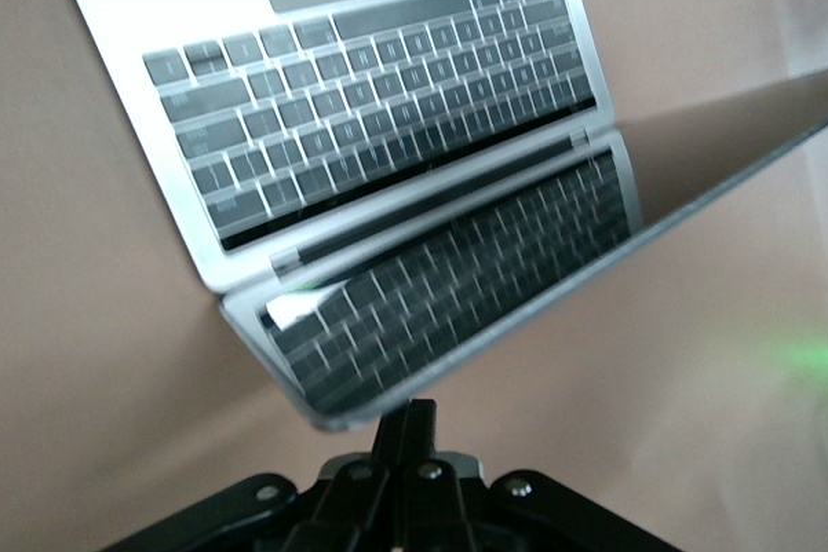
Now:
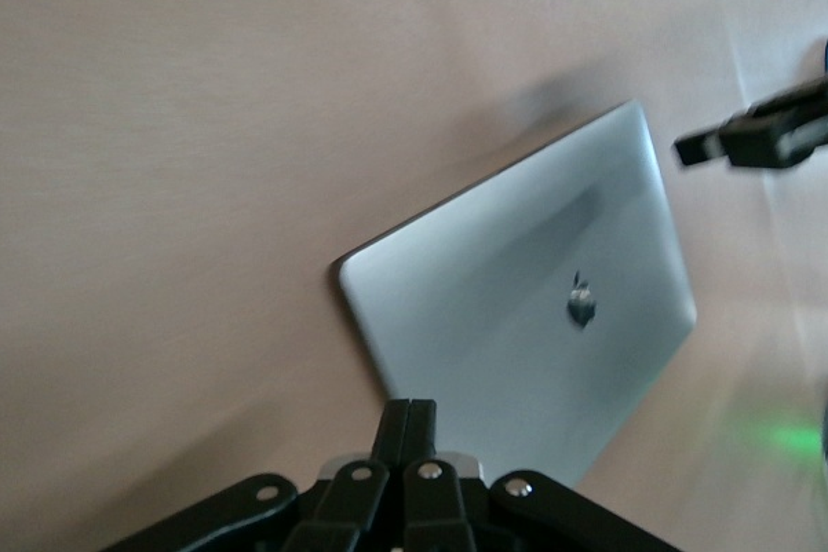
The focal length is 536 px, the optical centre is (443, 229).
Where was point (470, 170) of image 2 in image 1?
out of view
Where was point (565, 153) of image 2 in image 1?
out of view
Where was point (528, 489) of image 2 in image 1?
on the gripper
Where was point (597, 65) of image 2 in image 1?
out of view
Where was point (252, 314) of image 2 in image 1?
out of view
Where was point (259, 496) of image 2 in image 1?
on the gripper
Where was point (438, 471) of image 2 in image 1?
on the gripper
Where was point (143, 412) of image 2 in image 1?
out of view
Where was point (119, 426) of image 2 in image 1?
out of view
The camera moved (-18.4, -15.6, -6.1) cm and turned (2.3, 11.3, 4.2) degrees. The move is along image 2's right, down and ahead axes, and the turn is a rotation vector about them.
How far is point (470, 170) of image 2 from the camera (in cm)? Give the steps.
Same point in image 1: out of view, so can't triangulate
Depth: about 32.1 cm
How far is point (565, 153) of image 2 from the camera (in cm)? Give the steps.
Same point in image 1: out of view, so can't triangulate
Depth: about 37.3 cm
